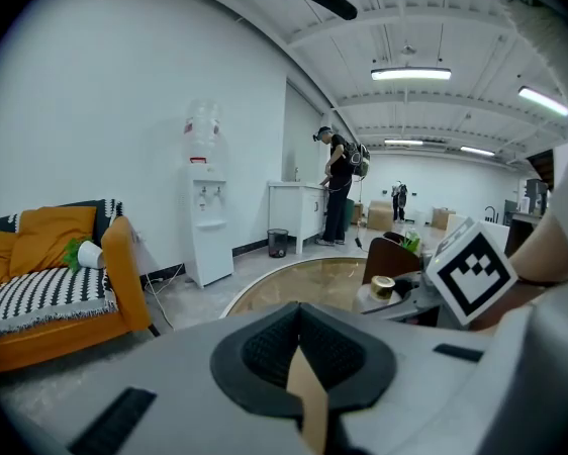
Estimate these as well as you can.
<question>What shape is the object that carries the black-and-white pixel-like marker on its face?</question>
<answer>A cube</answer>
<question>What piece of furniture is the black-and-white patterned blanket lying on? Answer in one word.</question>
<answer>Sofa</answer>
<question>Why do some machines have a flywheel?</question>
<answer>A flywheel stores rotational energy, which helps keep the machine's speed steady.</answer>
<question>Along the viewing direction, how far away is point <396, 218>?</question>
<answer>4.56 m</answer>
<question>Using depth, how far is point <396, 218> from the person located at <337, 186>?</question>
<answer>4.28 m</answer>
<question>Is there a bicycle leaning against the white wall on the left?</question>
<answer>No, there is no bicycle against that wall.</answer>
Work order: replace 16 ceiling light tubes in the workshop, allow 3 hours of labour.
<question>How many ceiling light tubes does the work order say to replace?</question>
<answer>16 tubes</answer>
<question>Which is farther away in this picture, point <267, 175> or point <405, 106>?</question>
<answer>point <405, 106></answer>
